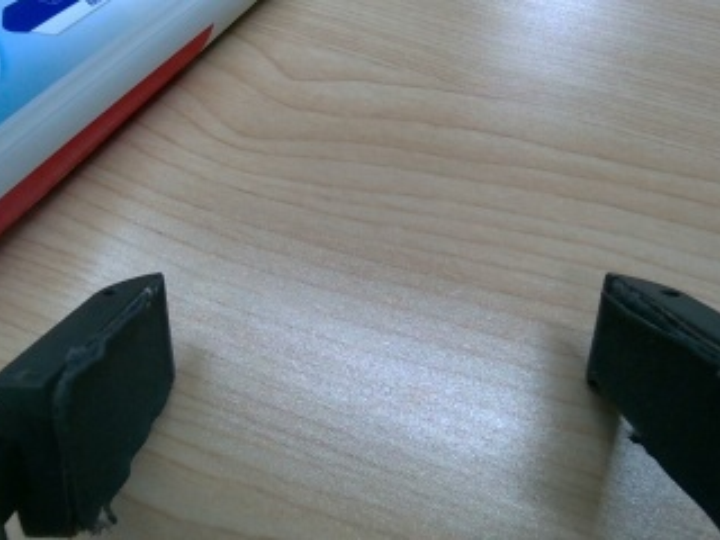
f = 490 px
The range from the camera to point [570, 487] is 3.7 inches.
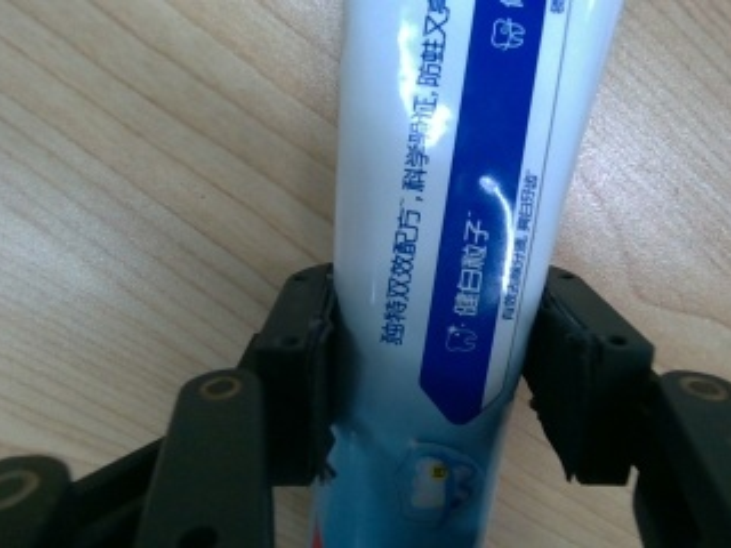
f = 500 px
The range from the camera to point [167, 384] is 4.6 inches.
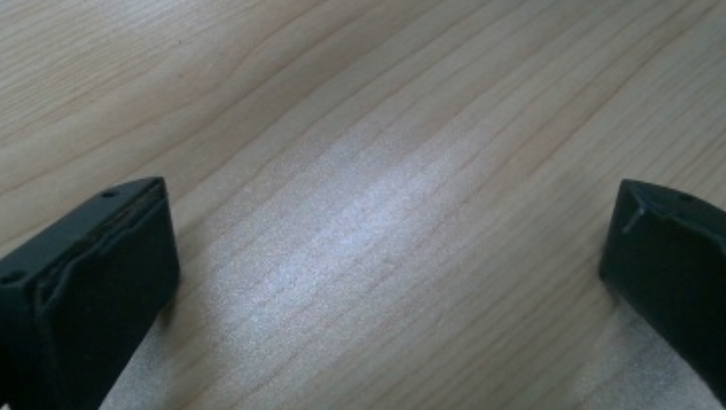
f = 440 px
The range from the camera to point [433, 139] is 4.4 inches.
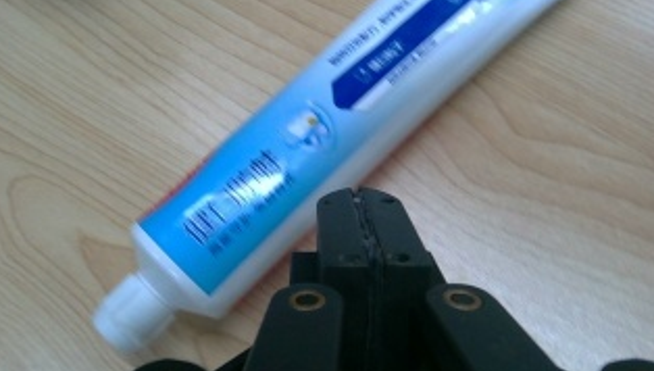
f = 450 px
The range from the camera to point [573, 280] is 5.5 inches.
